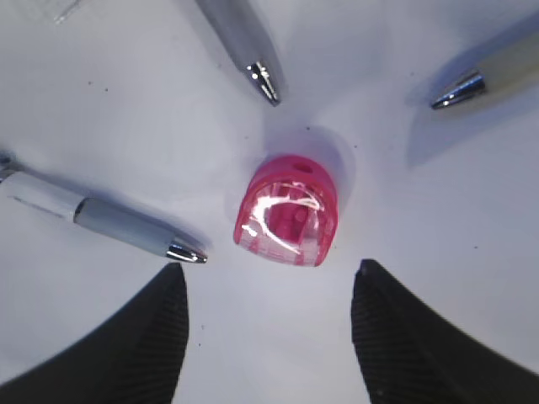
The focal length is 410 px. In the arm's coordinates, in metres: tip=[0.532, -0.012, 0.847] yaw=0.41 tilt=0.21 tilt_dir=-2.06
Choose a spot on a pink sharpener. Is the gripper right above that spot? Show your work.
Pink sharpener: at (287, 220)
Going straight down, the gripper lands at: (280, 210)
Gap right in the picture ≈ 0.003 m
Gap up in the picture ≈ -0.005 m
Picture right, in the arm's axes = (cos(yaw), sin(yaw)) = (cos(0.41), sin(0.41)) = (0.917, 0.399)
Picture up, in the arm's axes = (-sin(yaw), cos(yaw)) = (-0.399, 0.917)
Move = gap right × picture right + gap up × picture up = 0.003 × (0.917, 0.399) + (-0.005) × (-0.399, 0.917) = (0.005, -0.003) m
Goal = tip + move = (0.532, -0.012) + (0.005, -0.003) = (0.537, -0.015) m
Length of the move = √(0.005² + (-0.003)²) = 0.006 m
Lined up (within 0.02 m)? 0.006 < 0.02, so yes
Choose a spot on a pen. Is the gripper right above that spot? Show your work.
Pen: at (500, 71)
Going straight down, the gripper lands at: (280, 210)
Gap right in the picture ≈ 0.066 m
Gap up in the picture ≈ 0.049 m
Picture right, in the arm's axes = (cos(yaw), sin(yaw)) = (cos(0.41), sin(0.41)) = (0.917, 0.399)
Picture up, in the arm's axes = (-sin(yaw), cos(yaw)) = (-0.399, 0.917)
Move = gap right × picture right + gap up × picture up = 0.066 × (0.917, 0.399) + 0.049 × (-0.399, 0.917) = (0.041, 0.071) m
Goal = tip + move = (0.532, -0.012) + (0.041, 0.071) = (0.573, 0.059) m
Length of the move = √(0.041² + 0.071²) = 0.082 m
Lined up (within 0.02 m)? 0.082 ≥ 0.02, so no
